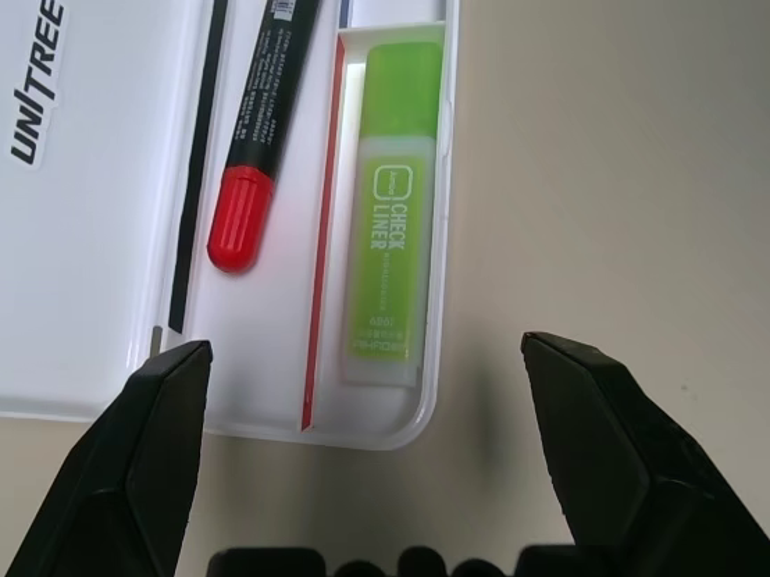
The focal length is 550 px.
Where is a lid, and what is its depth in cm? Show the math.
Position in the image: (403, 72)
Opposite edges: (364, 88), (439, 89)
Size in pixels = sqrt((439 - 364)^2 + (89 - 88)^2) = 75 px
True size: about 2.4 cm
Depth = focal length * true size / size in pixels = 550 * 2.4 / 75 = 17.6 cm
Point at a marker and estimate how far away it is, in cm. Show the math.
Position in the image: (287, 27)
Opposite edges: (235, 126), (283, 138)
Size in pixels = sqrt((283 - 235)^2 + (138 - 126)^2) = 49 px
True size: about 1.6 cm
Depth = focal length * true size / size in pixels = 550 * 1.6 / 49 = 18.0 cm
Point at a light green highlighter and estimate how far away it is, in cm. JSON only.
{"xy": [385, 316], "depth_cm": 16.0}
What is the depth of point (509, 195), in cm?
17.6
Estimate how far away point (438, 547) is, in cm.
15.8
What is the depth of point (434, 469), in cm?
16.3
